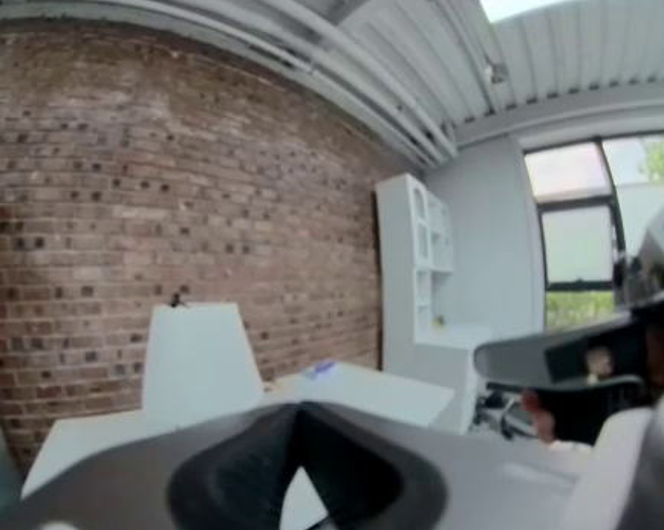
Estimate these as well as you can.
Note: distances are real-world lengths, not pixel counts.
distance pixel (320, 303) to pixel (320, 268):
0.21 metres
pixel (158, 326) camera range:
0.29 metres
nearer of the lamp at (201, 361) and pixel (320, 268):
the lamp at (201, 361)
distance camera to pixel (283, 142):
1.26 metres
